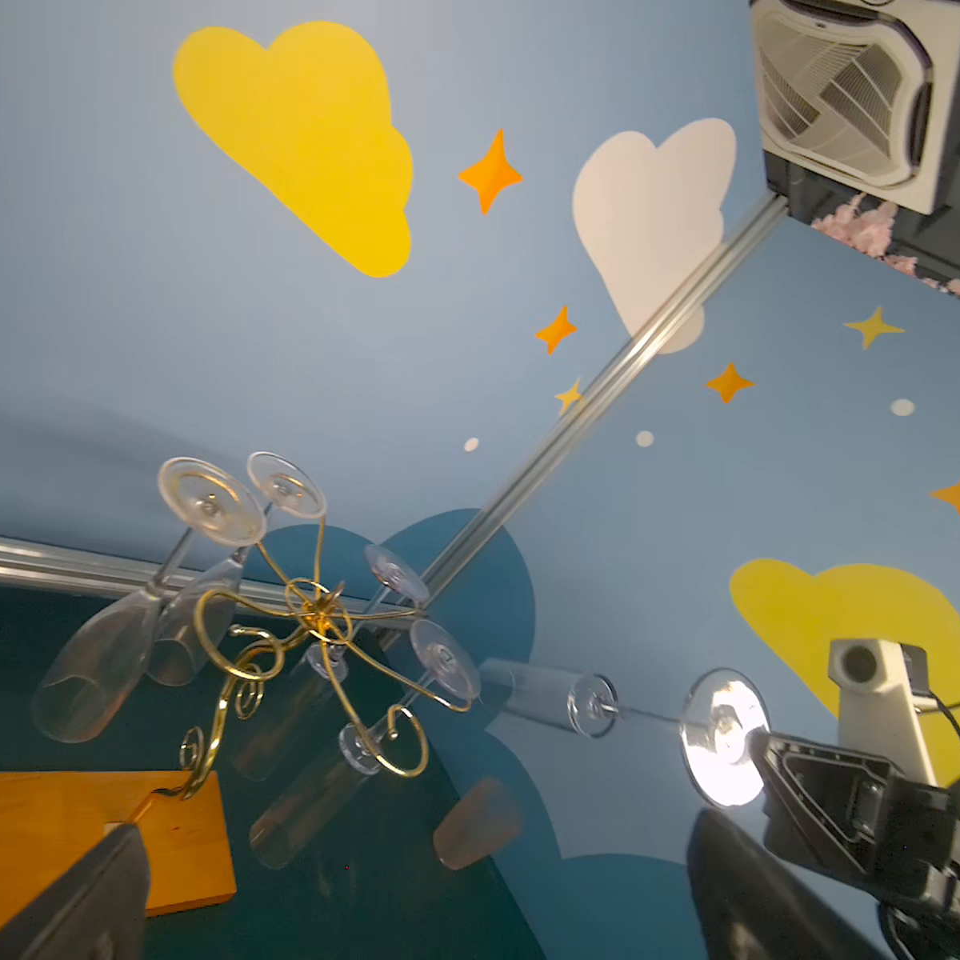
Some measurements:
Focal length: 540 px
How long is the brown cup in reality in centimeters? ~13.0cm.
